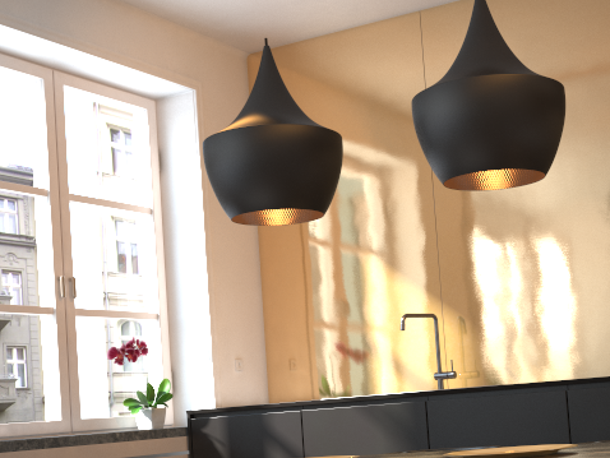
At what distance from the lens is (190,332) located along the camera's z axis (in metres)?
5.70

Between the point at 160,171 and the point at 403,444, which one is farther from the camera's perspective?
the point at 160,171

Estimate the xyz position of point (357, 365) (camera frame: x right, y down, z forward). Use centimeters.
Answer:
(27, 69, 569)

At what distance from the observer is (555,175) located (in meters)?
5.21

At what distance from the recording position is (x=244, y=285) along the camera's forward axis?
595 centimetres

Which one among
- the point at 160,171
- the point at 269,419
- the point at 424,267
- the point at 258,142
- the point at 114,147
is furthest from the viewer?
the point at 114,147

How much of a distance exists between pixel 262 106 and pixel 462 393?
1.82m

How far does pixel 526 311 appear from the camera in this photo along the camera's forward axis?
5.22 meters

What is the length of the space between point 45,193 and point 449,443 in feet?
6.98

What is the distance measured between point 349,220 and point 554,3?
4.83 feet

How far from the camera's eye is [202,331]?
5658 millimetres

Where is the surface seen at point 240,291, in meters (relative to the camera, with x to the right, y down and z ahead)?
(-0.33, 0.33, 5.91)

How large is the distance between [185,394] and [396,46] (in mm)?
2041

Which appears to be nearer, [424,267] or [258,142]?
[258,142]

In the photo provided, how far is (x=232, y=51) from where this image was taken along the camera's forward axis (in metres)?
6.17

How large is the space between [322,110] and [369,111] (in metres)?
0.28

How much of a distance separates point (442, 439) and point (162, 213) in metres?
2.03

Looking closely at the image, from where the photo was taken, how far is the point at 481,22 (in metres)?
3.02

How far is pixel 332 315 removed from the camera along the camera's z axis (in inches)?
229

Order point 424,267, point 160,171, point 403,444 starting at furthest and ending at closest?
point 160,171 > point 424,267 > point 403,444

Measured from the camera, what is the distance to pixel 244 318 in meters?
5.90

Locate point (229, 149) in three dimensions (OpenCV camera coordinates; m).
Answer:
(-0.21, -0.22, 3.23)

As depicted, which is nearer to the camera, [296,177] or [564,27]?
[296,177]
